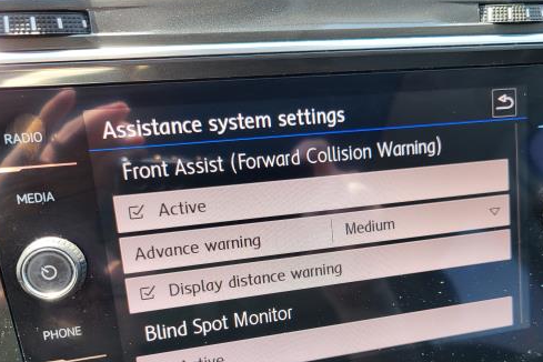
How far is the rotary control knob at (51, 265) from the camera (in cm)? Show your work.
Opposite edges: (15, 269), (86, 269)
True size ≈ 2.4 cm
Size in the image = 86 - 15 = 71 px
Focal length ≈ 530 px
Depth = focal length * true size / size in the image = 530 * 2.4 / 71 = 17.9 cm
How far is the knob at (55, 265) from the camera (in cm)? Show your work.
Opposite edges: (15, 268), (86, 268)
True size ≈ 2.4 cm
Size in the image = 86 - 15 = 71 px
Depth = focal length * true size / size in the image = 530 * 2.4 / 71 = 17.9 cm
